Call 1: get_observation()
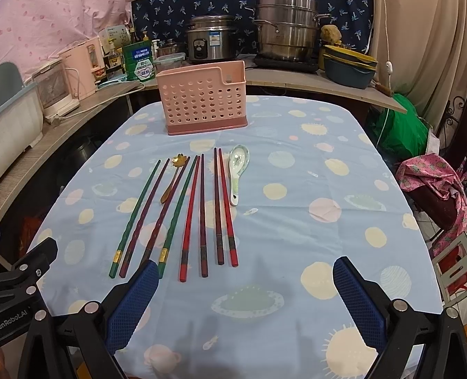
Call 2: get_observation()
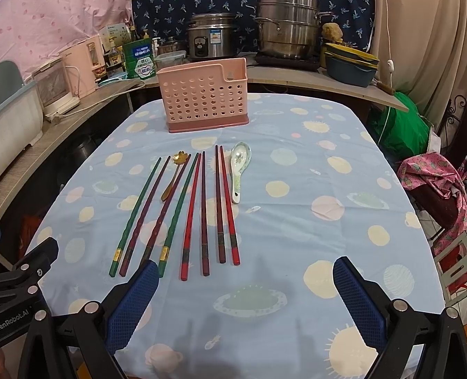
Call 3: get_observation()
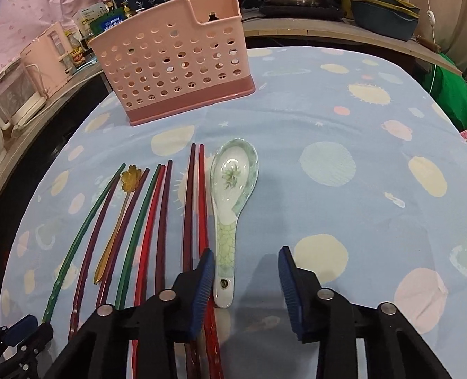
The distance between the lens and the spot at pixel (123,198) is 0.193m.
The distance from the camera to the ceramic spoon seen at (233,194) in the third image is 0.164m.
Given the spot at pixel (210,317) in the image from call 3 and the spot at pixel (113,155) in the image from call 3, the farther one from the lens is the spot at pixel (113,155) in the image from call 3.
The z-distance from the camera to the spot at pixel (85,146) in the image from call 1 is 0.644m.
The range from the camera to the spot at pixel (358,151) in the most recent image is 0.166m.
